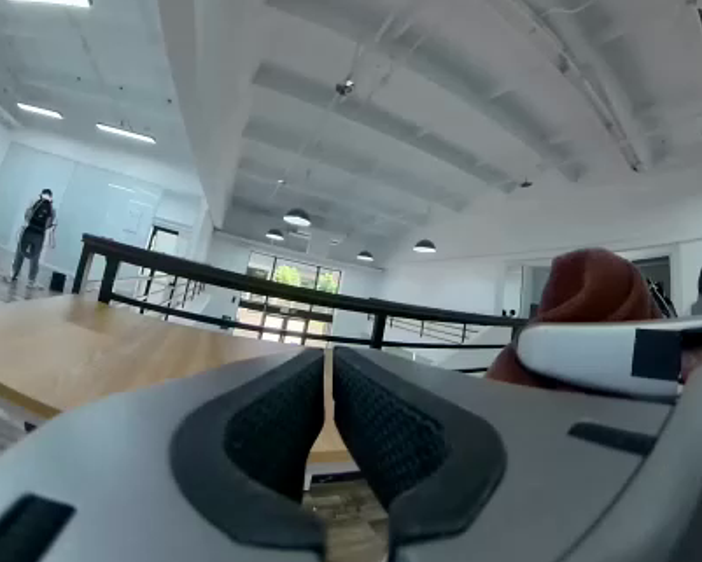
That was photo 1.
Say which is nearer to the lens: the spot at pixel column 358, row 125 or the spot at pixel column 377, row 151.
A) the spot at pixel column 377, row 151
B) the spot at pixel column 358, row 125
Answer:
B) the spot at pixel column 358, row 125
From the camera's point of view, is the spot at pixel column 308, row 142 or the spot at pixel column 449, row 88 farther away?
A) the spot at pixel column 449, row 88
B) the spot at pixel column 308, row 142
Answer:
B) the spot at pixel column 308, row 142
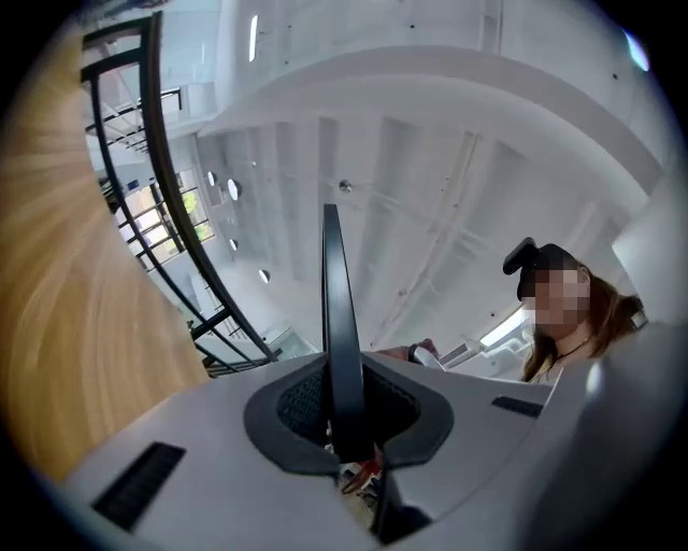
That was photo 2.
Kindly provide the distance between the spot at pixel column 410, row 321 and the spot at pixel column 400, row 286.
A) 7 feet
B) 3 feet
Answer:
B) 3 feet
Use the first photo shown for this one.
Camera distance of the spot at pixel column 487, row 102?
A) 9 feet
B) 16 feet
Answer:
A) 9 feet
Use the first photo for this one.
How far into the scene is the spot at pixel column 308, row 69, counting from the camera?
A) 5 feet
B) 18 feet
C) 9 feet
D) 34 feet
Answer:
C) 9 feet
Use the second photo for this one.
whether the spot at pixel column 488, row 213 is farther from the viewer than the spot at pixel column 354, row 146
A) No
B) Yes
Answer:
A) No
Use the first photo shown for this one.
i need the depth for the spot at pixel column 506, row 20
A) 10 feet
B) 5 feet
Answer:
B) 5 feet
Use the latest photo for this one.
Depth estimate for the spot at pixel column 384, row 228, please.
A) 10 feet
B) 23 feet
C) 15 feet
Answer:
A) 10 feet
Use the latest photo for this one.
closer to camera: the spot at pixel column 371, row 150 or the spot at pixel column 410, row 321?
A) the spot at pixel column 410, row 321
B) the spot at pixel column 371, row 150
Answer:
B) the spot at pixel column 371, row 150
